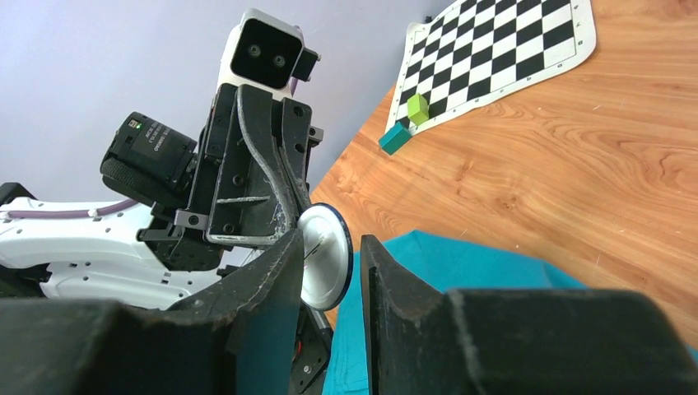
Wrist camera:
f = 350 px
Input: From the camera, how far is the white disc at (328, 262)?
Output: That's 13.3 cm.
